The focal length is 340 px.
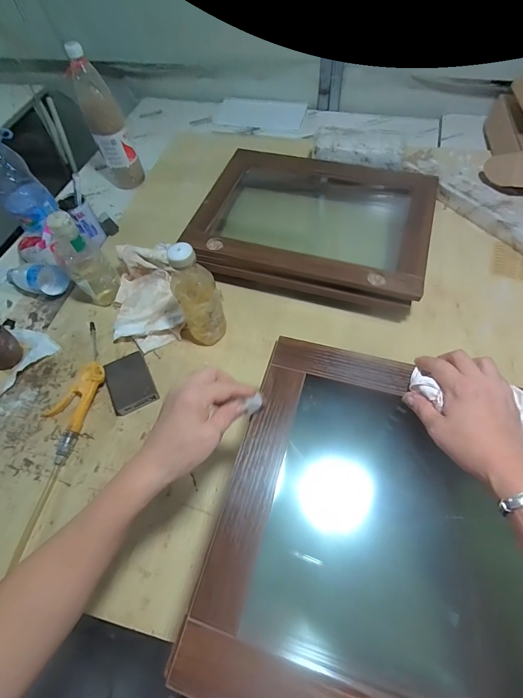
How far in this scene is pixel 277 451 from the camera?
363mm

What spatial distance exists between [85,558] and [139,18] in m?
1.710

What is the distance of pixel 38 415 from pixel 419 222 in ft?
2.621

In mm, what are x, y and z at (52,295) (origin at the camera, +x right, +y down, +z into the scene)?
(-465, -119, 752)

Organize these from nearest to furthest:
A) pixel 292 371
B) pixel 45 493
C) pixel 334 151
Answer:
pixel 292 371 < pixel 45 493 < pixel 334 151

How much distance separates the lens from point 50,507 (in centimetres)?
52.2

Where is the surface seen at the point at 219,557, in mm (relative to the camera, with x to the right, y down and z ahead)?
(-40, 195, 317)

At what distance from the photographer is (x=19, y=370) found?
634 millimetres

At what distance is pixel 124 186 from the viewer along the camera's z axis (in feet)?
3.170

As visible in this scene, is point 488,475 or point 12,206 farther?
point 12,206

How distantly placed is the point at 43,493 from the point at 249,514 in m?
0.380

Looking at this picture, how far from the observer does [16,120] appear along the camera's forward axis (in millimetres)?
1207

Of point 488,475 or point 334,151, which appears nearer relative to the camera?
point 488,475

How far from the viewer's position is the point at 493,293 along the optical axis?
0.685 metres

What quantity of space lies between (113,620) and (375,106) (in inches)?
54.66

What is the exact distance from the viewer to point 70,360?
0.648 m

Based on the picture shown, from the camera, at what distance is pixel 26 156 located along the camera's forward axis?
50.40 inches

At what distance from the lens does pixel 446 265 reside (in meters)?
0.728

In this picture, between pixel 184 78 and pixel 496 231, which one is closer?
pixel 496 231

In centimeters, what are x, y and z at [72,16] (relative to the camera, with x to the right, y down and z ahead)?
(-65.0, -114.2, 116.3)

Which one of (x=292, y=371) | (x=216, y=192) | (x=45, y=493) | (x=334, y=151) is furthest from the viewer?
(x=334, y=151)

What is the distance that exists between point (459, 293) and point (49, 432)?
2.701 feet

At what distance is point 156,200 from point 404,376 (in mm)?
713
